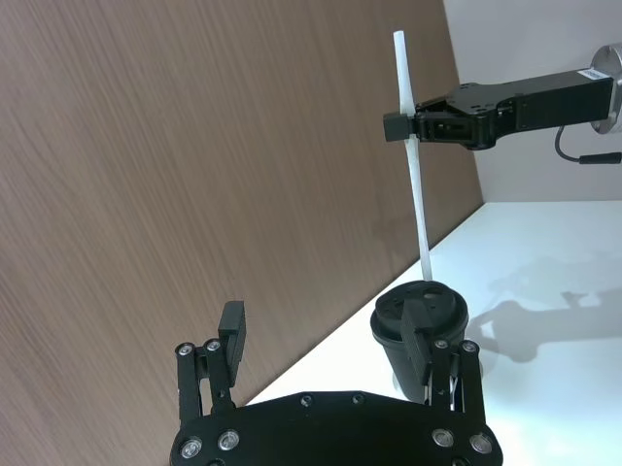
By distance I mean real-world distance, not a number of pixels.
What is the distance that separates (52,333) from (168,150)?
0.200m

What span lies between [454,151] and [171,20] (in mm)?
546

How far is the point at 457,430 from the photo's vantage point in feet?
0.364

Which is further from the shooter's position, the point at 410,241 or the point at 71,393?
the point at 410,241

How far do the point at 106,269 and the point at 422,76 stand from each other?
57.6 centimetres

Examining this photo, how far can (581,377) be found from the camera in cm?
35.9

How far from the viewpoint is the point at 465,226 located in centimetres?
73.1

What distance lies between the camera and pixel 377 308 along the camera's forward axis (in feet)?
1.169

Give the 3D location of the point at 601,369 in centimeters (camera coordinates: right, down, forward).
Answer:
(27.7, 12.8, 36.1)

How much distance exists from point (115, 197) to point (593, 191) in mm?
744

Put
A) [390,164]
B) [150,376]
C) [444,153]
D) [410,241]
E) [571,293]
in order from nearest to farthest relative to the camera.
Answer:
[150,376] < [571,293] < [390,164] < [410,241] < [444,153]

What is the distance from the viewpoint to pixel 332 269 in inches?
21.51

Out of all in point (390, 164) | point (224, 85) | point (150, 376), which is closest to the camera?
point (150, 376)

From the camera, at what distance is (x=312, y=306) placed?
0.525 metres

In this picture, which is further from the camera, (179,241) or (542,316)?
(542,316)

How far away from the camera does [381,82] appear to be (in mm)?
591

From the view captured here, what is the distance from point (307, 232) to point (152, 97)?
9.62 inches

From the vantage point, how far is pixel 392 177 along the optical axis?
2.030ft

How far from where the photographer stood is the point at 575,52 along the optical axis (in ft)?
1.941

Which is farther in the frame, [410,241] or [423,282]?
[410,241]

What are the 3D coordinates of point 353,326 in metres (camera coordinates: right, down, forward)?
(0.061, 0.131, 0.544)

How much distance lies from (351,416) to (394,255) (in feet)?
1.742

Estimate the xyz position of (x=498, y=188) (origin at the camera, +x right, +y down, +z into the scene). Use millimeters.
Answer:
(380, -93, 768)
